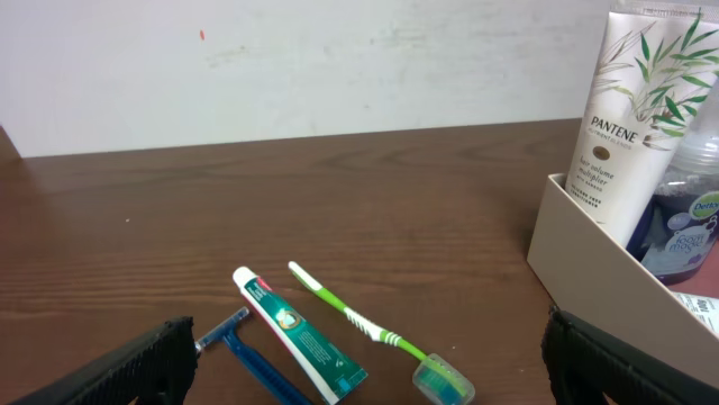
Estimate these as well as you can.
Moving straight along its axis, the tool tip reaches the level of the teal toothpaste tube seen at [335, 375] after 0.101m.
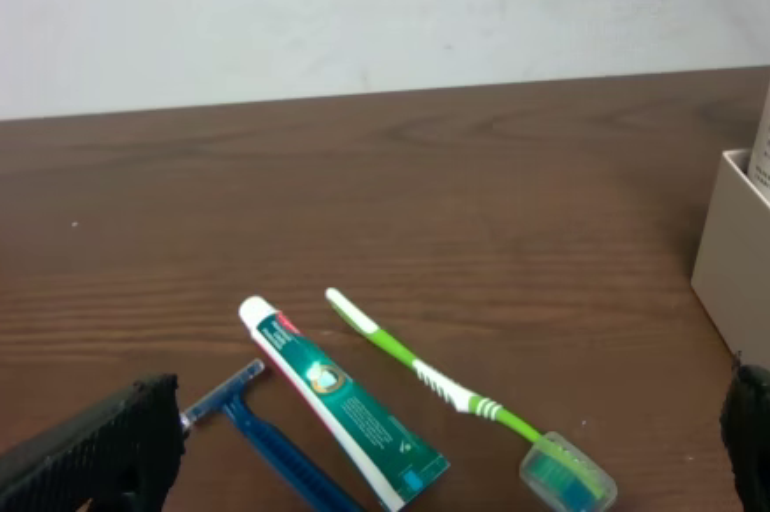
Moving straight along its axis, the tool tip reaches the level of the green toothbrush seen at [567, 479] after 0.090m.
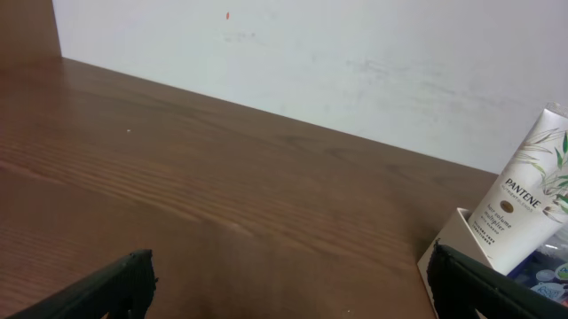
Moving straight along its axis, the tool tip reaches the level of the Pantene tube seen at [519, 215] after 0.115m.
